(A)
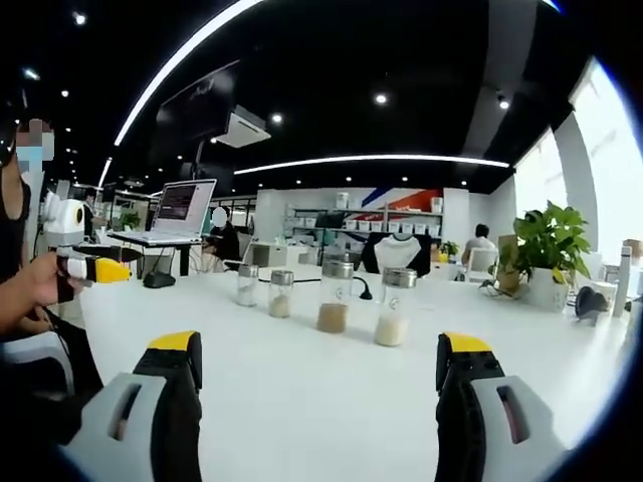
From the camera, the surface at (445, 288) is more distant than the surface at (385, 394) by 59.3 centimeters.
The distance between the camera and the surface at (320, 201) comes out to 557.8 centimeters.
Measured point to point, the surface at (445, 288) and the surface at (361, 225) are 458.0 centimeters apart.
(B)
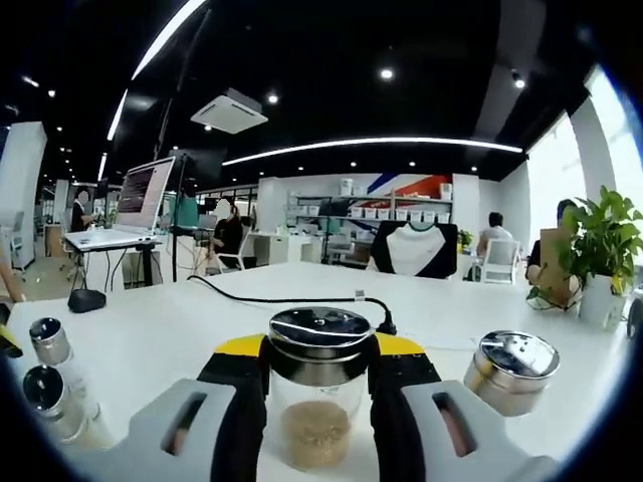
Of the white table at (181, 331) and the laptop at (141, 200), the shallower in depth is the white table.
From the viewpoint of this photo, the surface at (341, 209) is 376.0 centimeters away.
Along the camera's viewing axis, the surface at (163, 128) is 52.3 centimeters out.
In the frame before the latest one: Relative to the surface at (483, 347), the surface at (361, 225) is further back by 520.1 centimeters.
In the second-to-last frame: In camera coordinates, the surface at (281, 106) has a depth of 283.5 centimeters.
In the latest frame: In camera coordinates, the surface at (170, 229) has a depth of 151.9 centimeters.
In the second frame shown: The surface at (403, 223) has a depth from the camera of 106.0 centimeters.
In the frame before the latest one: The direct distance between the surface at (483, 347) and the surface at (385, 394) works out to 14.7 centimeters.
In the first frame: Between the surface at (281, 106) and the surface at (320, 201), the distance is 302.1 centimeters.
